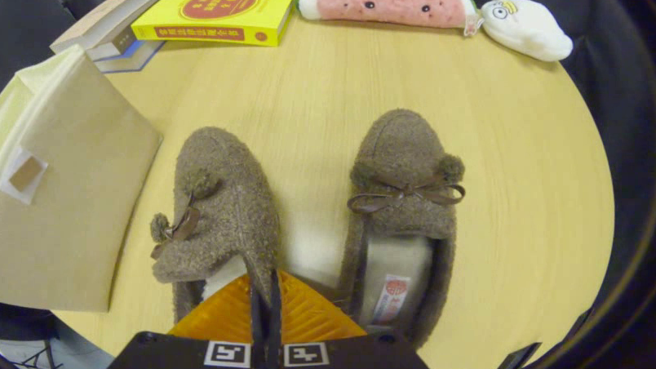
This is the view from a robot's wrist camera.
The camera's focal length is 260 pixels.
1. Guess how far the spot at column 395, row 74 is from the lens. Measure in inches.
12.2in.
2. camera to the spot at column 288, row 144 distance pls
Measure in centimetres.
26.2cm.
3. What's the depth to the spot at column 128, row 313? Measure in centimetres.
17.6cm.
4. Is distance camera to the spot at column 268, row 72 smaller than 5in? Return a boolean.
False
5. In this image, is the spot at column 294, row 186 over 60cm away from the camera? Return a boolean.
False
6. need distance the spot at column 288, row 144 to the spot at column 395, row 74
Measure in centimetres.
18.3cm.
